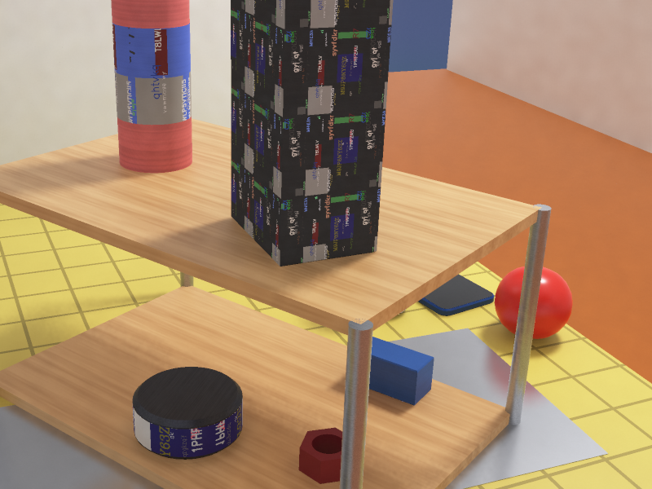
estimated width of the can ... 8.2 cm.
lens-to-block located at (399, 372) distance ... 76.2 cm.
